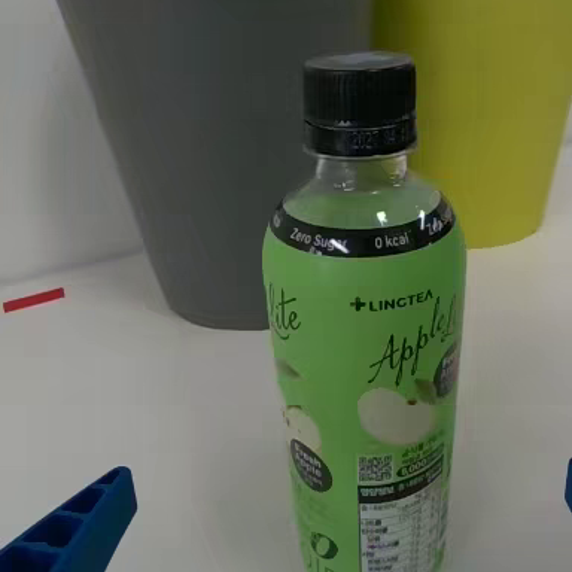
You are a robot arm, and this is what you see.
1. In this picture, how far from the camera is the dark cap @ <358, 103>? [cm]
14.6 cm
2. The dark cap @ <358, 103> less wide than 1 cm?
no
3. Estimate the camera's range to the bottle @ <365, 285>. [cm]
15.6 cm
